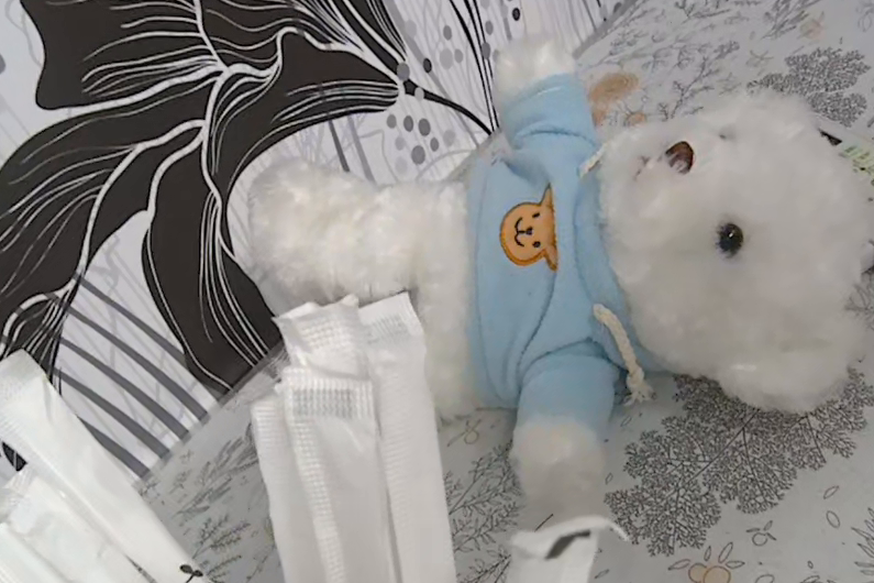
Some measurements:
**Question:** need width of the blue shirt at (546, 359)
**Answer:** 6.2cm.

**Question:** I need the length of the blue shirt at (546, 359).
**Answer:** 16.2cm.

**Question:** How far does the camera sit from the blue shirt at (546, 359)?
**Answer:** 35.0cm.

